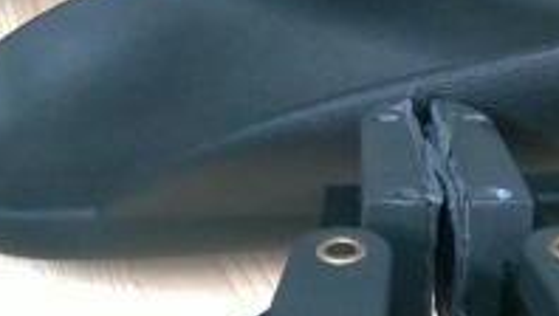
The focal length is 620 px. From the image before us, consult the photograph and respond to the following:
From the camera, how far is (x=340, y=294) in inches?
2.52

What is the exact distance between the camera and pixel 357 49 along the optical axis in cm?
14.3

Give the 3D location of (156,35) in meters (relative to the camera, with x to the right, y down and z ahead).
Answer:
(-0.034, -0.034, 0.176)

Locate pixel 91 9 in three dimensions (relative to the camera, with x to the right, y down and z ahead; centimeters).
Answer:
(-5.5, -4.4, 18.9)

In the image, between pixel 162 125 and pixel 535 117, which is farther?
pixel 162 125

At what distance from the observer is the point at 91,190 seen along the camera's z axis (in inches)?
6.44

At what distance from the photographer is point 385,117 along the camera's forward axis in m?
0.095

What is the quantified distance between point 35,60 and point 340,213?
0.432 feet

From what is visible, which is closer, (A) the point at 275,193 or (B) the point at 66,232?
(A) the point at 275,193

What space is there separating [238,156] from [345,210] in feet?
0.141

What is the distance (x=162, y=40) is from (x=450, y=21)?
83mm

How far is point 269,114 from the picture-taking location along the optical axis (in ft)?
0.451

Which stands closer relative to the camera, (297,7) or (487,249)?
(487,249)

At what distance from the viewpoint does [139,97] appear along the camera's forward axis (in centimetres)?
17.1

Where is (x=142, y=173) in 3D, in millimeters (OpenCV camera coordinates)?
(-32, 3, 154)

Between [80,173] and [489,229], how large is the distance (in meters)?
0.123

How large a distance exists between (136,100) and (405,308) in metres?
0.112

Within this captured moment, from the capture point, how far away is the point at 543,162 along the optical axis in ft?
0.316

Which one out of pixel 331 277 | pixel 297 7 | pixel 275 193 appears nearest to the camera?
pixel 331 277

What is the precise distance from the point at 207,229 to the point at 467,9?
0.079 meters

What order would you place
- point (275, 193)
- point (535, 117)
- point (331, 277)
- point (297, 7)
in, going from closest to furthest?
point (331, 277)
point (535, 117)
point (275, 193)
point (297, 7)

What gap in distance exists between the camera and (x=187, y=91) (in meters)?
0.165

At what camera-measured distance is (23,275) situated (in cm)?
18.9
